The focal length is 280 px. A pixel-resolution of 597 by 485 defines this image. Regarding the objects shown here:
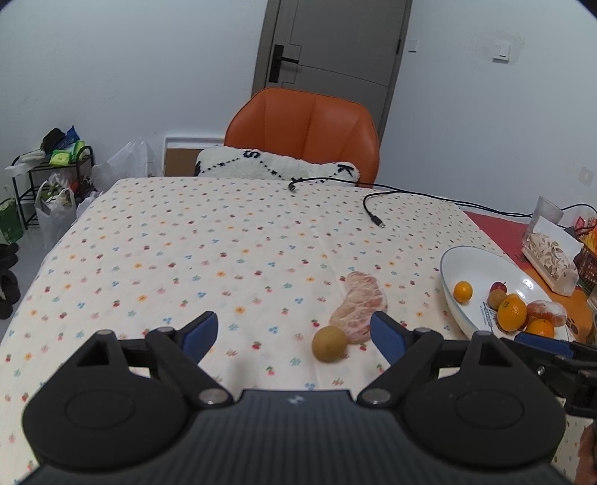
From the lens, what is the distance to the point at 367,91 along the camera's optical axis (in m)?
1.513

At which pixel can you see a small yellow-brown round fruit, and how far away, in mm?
(329, 343), 197 mm

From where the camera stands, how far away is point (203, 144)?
1.476 metres

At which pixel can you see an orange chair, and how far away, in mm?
(304,131), 840 mm

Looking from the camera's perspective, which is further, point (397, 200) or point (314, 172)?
point (314, 172)

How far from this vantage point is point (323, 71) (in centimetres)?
139.5

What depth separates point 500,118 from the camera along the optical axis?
2.649 feet

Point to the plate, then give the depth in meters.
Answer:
(481, 261), 0.322 meters

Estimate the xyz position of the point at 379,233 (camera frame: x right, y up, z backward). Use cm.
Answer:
(12.1, 2.3, -39.3)

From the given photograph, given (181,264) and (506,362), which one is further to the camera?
(181,264)

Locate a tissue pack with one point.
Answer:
(550,257)

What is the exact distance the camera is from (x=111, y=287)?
0.718ft

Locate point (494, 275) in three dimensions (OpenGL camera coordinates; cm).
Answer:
(27.8, -3.6, -31.6)

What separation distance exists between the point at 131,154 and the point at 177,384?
153.7 cm

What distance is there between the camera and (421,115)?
1.298m

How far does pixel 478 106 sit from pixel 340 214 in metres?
1.052

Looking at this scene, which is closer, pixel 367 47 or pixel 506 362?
pixel 506 362

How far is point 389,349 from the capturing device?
114 mm

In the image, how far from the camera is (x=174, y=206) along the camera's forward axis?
36.2 centimetres

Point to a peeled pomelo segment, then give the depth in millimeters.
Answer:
[359, 310], 234 millimeters

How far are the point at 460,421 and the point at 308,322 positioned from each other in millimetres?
193

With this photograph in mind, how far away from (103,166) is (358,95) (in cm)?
155.8
